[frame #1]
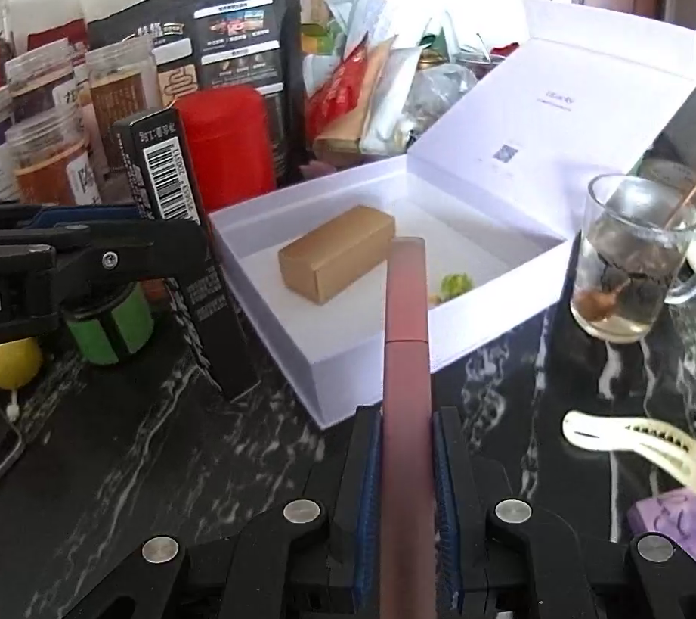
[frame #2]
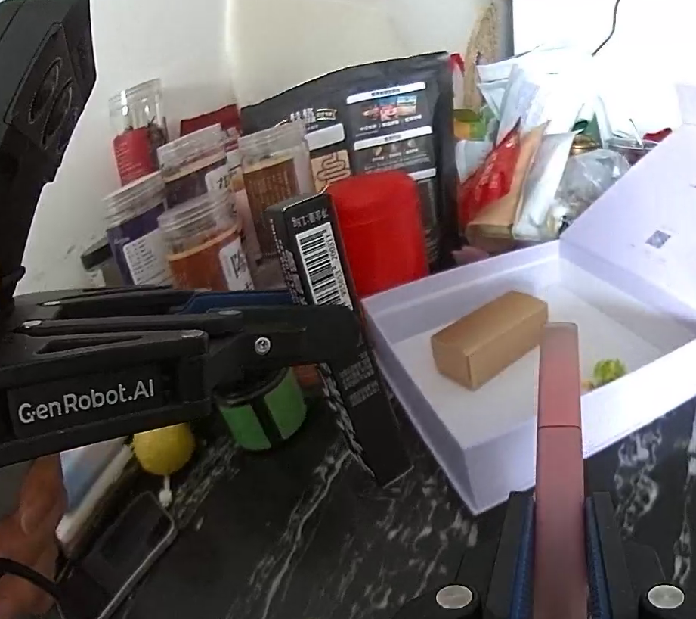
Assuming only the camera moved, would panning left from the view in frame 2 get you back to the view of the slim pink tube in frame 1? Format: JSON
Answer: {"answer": "no"}
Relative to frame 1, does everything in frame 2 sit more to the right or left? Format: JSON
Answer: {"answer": "right"}
